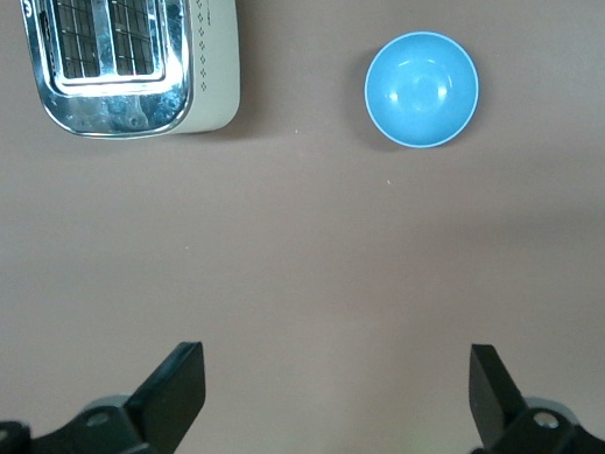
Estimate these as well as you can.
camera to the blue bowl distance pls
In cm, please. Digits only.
56.9

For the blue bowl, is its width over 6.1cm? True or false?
true

